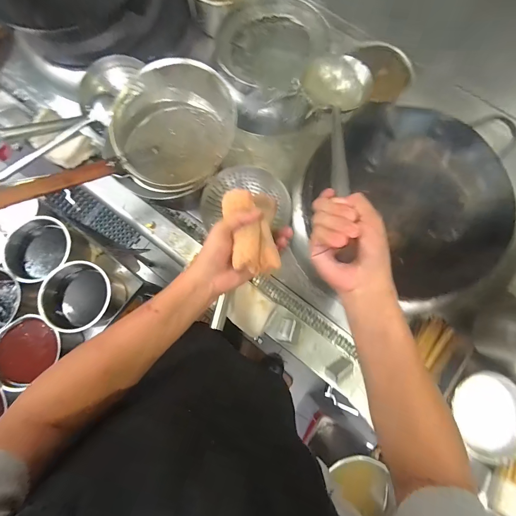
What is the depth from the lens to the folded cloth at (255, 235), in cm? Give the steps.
Edge pixels: (246, 190), (255, 275)
Actual size across the view ≈ 11.6 cm
Apparent size = sqrt((255 - 246)^2 + (275 - 190)^2) = 85 px
Focal length ≈ 290 px
Depth = focal length * actual size / apparent size = 290 * 11.6 / 85 = 39.6 cm
